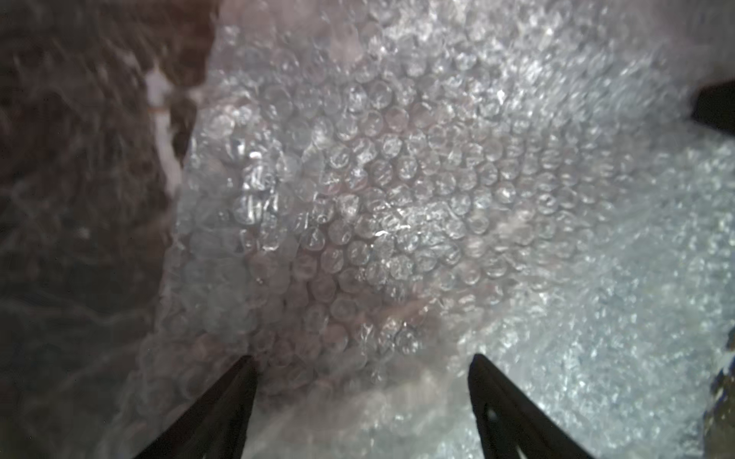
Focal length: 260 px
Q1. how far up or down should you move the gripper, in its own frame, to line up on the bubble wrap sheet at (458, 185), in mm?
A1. Move the gripper 50 mm up.

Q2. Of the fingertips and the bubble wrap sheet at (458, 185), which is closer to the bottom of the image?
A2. The fingertips are nearer the bottom of the image than the bubble wrap sheet at (458, 185).

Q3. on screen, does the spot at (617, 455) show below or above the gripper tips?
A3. The spot at (617, 455) appears below the gripper tips in the image.

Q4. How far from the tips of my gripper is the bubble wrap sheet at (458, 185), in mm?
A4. Looks like 81 mm.

